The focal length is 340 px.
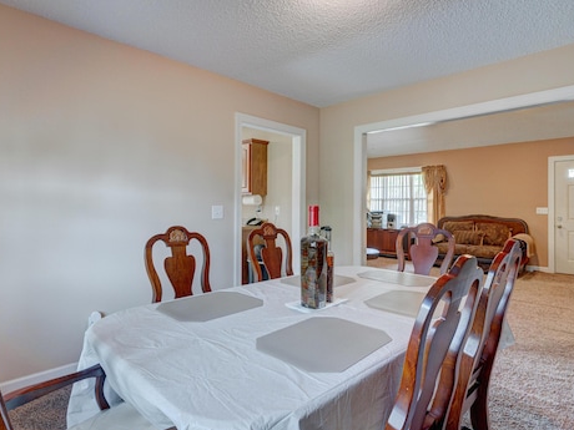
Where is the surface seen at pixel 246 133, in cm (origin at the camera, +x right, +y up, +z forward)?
(-58, 113, 469)

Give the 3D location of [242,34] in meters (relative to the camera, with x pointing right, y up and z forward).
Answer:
(-0.32, 1.29, 2.40)

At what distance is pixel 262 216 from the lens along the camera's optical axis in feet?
16.2

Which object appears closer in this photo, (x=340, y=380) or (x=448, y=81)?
(x=340, y=380)

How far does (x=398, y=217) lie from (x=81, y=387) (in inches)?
321

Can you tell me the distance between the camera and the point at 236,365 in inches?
39.3

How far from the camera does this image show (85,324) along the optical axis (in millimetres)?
2339

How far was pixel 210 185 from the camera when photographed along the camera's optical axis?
10.2ft

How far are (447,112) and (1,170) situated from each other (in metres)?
3.54

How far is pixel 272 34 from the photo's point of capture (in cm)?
241

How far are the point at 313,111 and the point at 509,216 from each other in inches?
202

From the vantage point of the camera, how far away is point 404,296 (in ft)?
5.92

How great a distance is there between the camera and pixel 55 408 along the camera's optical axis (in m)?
1.93

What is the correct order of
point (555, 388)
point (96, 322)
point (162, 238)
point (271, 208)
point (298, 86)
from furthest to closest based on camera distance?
point (271, 208) → point (298, 86) → point (555, 388) → point (162, 238) → point (96, 322)

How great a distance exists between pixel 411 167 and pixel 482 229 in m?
2.17

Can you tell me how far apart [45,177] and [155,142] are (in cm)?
83

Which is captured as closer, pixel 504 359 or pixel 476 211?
pixel 504 359

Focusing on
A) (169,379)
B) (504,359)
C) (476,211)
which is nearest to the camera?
(169,379)

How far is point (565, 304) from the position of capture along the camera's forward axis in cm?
445

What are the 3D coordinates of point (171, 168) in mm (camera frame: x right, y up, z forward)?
(-985, 393, 2814)

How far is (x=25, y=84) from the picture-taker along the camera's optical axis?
206 cm

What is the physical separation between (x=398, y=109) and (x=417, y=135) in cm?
360
